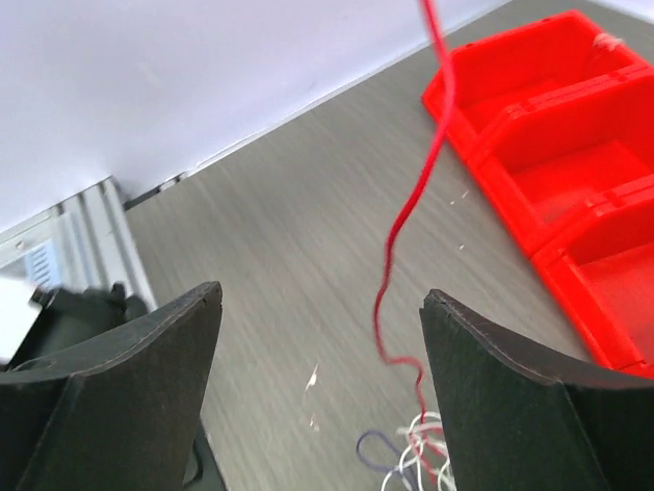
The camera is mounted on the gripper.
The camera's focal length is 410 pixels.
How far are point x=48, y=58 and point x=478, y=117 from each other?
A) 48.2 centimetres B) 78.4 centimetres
A)

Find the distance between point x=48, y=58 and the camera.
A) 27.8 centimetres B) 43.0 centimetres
B)

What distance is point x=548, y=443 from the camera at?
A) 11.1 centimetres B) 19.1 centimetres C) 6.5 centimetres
C)

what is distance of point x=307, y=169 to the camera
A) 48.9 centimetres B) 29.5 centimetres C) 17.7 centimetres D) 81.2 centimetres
A)

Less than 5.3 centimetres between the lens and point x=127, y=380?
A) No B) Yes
A)

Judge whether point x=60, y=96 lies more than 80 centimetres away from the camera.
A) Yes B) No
B)

